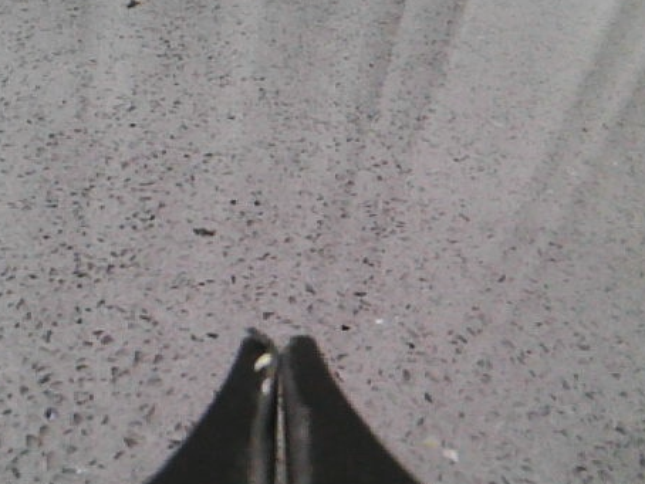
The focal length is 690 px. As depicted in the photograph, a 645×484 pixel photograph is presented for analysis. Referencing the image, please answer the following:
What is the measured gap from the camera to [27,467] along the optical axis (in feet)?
0.447

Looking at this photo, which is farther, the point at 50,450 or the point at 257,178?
the point at 257,178

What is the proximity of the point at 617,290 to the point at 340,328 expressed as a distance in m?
0.093

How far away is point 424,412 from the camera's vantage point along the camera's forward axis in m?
0.168

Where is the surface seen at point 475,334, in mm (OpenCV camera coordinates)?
(41, 24, 191)

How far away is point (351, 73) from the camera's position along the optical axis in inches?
11.61

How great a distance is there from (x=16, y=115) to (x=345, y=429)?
7.09 inches

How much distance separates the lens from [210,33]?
0.295 metres

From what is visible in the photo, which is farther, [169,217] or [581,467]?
[169,217]

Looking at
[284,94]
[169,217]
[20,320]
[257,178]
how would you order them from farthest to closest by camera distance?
[284,94] > [257,178] > [169,217] > [20,320]

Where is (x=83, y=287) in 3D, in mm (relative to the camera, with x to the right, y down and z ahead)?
(-60, 11, 173)

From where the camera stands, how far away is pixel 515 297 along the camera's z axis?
20.6cm

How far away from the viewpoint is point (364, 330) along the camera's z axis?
18.4cm

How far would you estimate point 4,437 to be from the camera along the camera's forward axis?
0.140m

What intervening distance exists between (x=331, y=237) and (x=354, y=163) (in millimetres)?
43

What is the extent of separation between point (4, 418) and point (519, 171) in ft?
0.630

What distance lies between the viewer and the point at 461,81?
31.0cm

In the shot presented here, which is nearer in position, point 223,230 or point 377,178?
point 223,230

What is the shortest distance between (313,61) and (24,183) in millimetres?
142

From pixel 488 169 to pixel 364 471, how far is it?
19.5 centimetres

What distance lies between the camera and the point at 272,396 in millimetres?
95

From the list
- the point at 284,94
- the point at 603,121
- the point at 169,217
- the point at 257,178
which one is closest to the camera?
the point at 169,217

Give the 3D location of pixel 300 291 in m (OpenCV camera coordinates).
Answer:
(-0.006, 0.013, 0.189)
